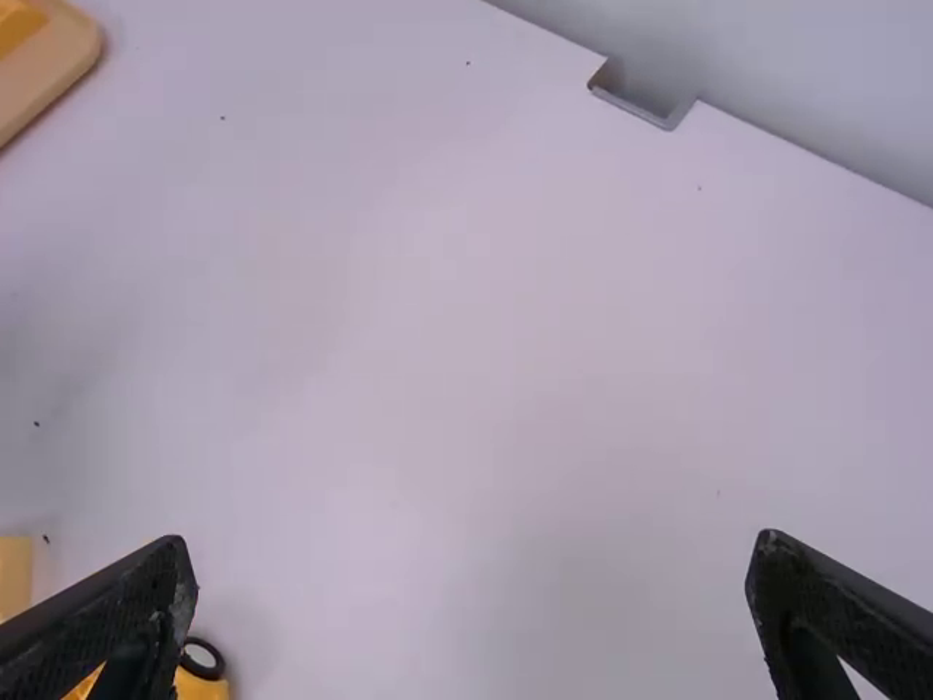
sideways alignment to the pale yellow block near (15, 547) ... Left by 233 millimeters
forward gap from fingertips along the gripper's axis to the pale yellow block near (15, 547) ... 147 millimeters
